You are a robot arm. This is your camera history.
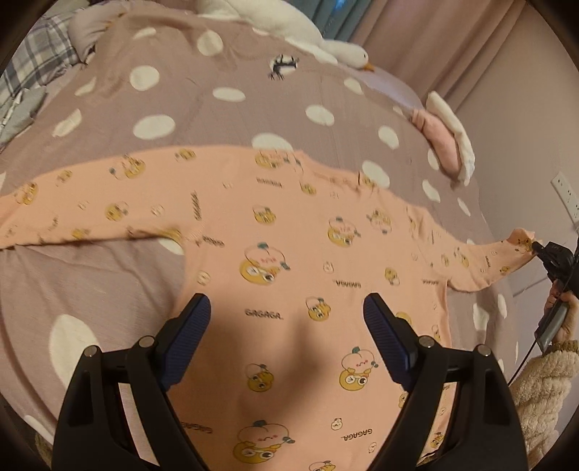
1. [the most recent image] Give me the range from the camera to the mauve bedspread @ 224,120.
32.1cm
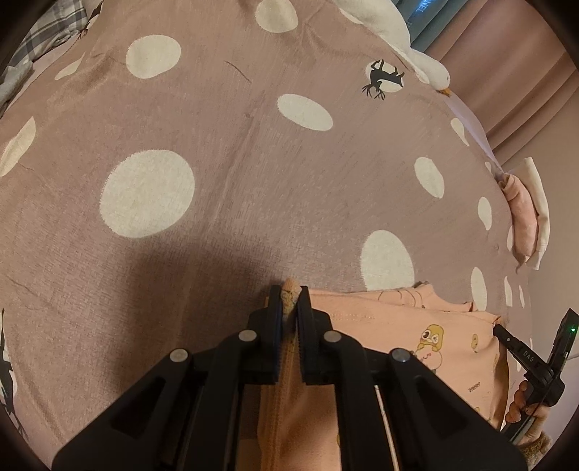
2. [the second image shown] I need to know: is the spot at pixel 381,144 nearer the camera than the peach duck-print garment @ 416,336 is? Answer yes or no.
No
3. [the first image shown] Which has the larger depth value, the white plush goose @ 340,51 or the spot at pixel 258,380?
The white plush goose @ 340,51
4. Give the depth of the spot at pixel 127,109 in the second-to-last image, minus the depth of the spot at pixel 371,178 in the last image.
4.7cm
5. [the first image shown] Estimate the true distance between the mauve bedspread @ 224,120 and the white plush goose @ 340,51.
75.3cm
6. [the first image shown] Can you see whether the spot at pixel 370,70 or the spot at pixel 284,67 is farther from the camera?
The spot at pixel 370,70
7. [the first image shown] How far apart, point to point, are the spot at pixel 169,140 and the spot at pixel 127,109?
14.1cm
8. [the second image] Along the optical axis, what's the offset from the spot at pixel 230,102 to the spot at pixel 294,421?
-9.4cm
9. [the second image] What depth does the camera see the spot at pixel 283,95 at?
21.6cm
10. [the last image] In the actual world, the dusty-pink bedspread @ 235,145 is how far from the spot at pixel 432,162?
29.2cm
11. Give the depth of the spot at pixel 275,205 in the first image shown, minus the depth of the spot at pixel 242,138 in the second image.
8.9cm
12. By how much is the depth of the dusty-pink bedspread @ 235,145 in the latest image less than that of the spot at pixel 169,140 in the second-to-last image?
9.5cm
